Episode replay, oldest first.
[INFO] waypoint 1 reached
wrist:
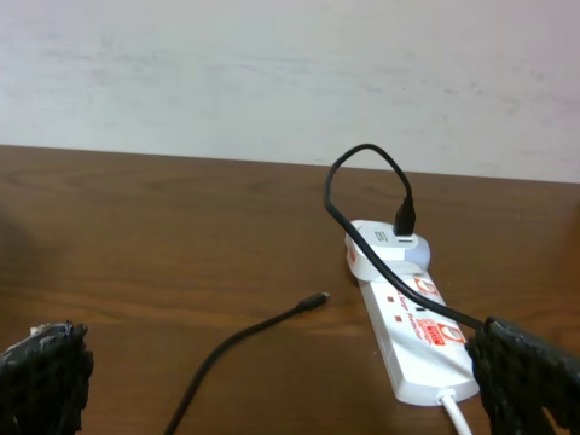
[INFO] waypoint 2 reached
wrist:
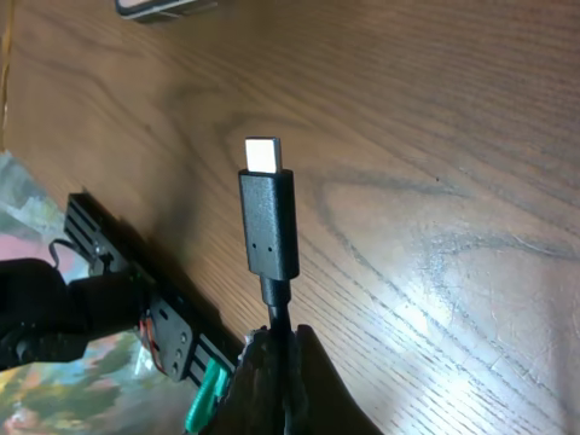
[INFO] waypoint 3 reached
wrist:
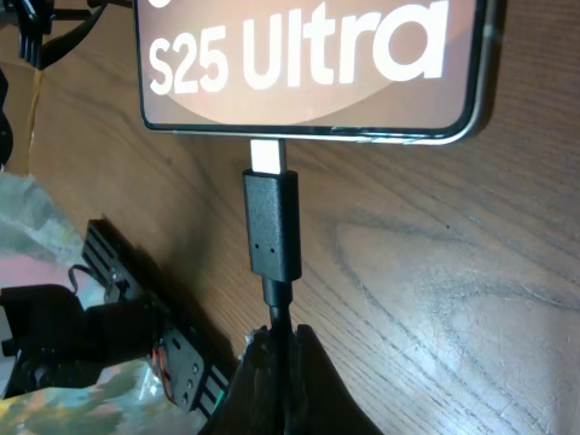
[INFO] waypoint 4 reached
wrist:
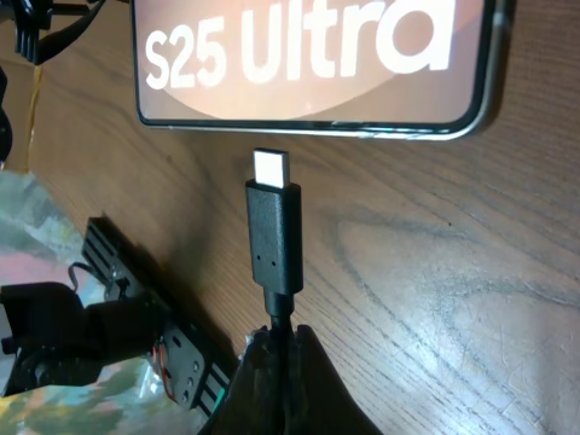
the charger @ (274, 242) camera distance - 89 mm
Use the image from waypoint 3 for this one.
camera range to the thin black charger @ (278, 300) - 91 mm
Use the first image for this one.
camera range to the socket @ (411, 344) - 291 mm
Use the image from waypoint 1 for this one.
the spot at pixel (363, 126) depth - 597 mm
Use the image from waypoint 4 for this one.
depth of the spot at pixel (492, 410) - 230 mm
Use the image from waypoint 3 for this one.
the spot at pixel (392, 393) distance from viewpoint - 270 mm
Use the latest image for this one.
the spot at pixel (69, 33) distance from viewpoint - 159 mm
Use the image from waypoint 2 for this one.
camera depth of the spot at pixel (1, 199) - 788 mm
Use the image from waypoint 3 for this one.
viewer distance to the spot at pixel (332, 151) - 300 mm
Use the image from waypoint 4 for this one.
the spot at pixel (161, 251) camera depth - 448 mm
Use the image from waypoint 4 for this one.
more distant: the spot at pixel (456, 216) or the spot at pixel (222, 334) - the spot at pixel (222, 334)
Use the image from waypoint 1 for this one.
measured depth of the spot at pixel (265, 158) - 615 mm
